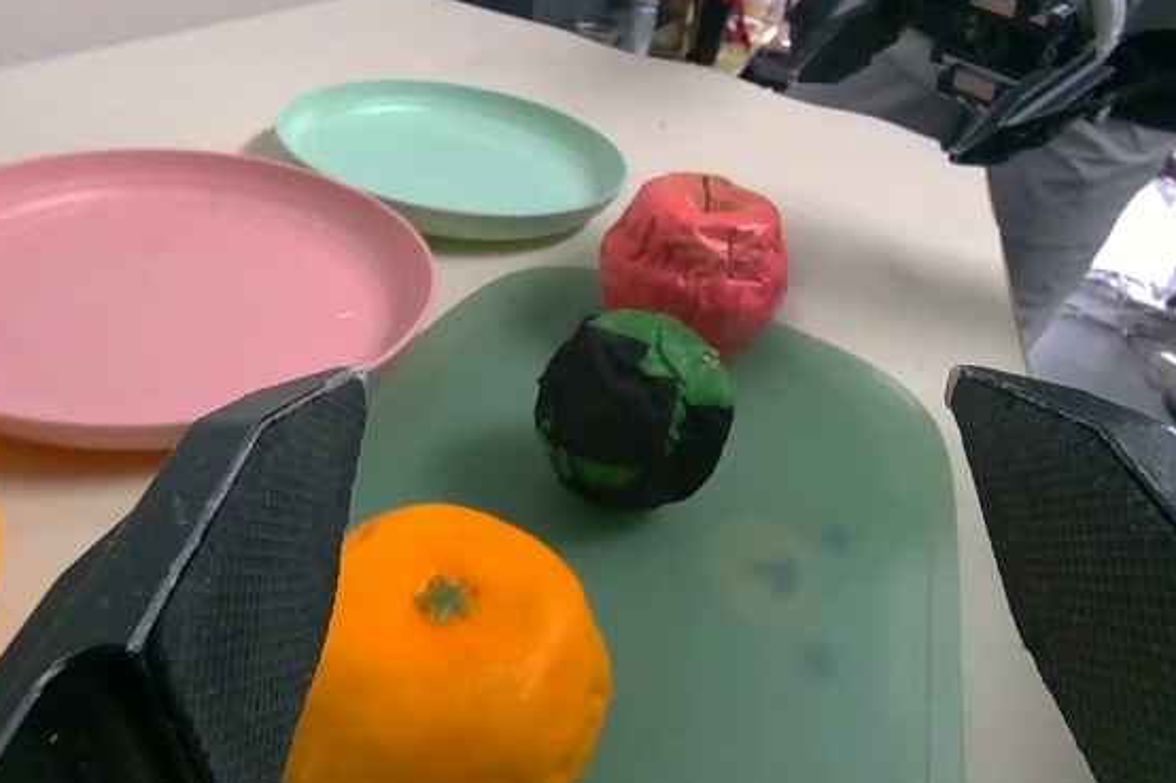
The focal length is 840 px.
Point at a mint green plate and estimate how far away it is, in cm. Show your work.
Location: (472, 162)
Edges: (281, 139), (622, 182)
Apparent size = √((622 - 281)² + (182 - 139)²) = 344 px
Actual size ≈ 18.2 cm
Distance = focal length · actual size / apparent size = 840 · 18.2 / 344 = 44.4 cm
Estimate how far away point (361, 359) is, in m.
0.300
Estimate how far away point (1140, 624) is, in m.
0.068
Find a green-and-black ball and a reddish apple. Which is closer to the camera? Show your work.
Green-and-black ball: at (633, 393), depth ≈ 23.4 cm
Reddish apple: at (695, 251), depth ≈ 30.9 cm
Compare the depths: 23.4 < 30.9
Answer: green-and-black ball
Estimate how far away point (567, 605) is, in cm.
16.8
